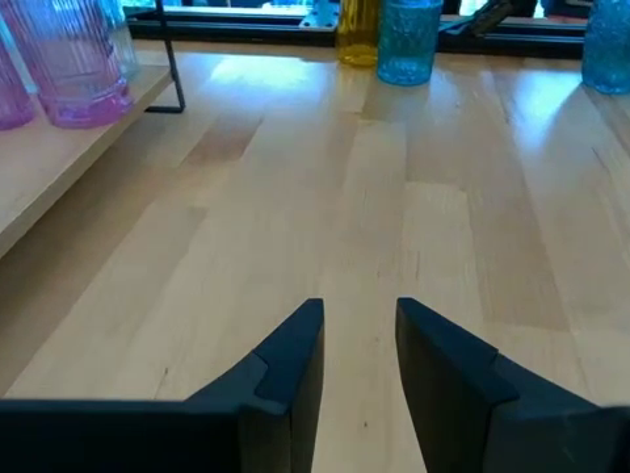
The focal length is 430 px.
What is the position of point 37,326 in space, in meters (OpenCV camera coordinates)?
(-0.157, 0.051, 0.239)

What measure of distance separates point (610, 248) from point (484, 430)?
0.274 m

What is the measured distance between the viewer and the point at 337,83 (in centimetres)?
48.0

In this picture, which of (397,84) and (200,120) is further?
(397,84)

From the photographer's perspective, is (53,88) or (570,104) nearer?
(53,88)

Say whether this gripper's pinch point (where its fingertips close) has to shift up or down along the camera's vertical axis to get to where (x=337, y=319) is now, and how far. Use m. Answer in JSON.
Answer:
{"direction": "down", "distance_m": 0.027}

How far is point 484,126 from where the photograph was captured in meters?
0.400

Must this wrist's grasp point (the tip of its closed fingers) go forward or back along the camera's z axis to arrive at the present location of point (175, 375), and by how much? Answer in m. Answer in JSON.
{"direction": "forward", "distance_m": 0.105}

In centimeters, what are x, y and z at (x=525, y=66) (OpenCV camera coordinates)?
(25.4, -20.5, 50.9)

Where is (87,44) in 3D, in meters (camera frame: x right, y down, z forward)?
(-0.157, -0.133, 0.294)

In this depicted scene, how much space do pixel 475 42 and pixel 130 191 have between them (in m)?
0.451

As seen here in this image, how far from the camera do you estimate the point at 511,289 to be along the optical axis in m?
0.252

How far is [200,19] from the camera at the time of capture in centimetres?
60.5

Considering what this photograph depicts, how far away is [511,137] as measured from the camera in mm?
385

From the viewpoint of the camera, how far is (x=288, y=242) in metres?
0.287

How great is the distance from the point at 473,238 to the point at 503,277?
0.122 ft

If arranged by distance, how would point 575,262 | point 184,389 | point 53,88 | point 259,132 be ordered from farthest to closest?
1. point 259,132
2. point 53,88
3. point 575,262
4. point 184,389

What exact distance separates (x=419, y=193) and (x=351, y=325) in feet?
0.438

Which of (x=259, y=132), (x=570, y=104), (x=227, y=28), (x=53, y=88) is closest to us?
(x=53, y=88)

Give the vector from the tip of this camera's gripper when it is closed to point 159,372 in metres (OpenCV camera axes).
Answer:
(-0.090, 0.049, 0.107)

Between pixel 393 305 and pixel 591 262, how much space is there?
5.31 inches

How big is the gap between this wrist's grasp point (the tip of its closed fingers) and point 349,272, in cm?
15.6

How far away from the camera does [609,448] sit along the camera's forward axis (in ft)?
0.125

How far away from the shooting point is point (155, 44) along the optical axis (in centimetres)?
58.9

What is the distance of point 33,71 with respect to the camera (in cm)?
29.3

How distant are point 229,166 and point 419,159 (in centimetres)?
16.1
